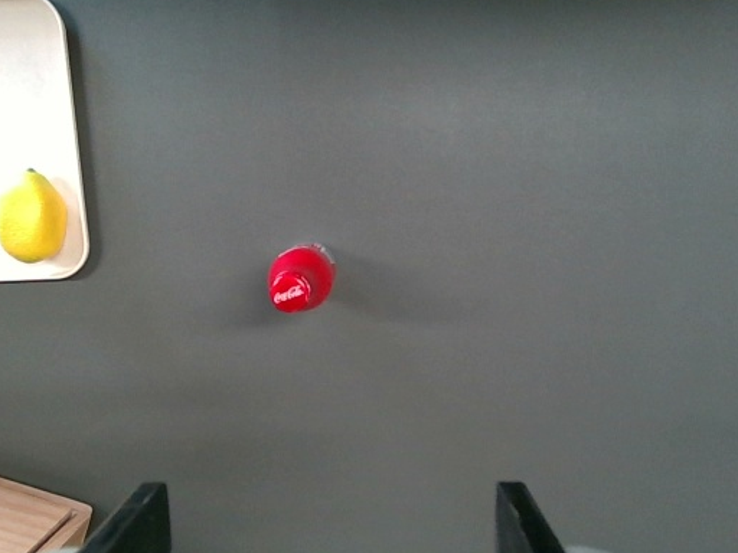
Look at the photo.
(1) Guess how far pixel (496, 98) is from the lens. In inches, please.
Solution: About 21.2 in.
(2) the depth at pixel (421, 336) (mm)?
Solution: About 563 mm.
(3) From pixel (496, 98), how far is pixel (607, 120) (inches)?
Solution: About 4.3 in.
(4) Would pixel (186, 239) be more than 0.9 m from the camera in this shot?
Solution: No.
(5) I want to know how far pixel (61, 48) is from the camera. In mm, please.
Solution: About 523 mm.
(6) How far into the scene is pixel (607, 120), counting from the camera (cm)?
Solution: About 54.1 cm.
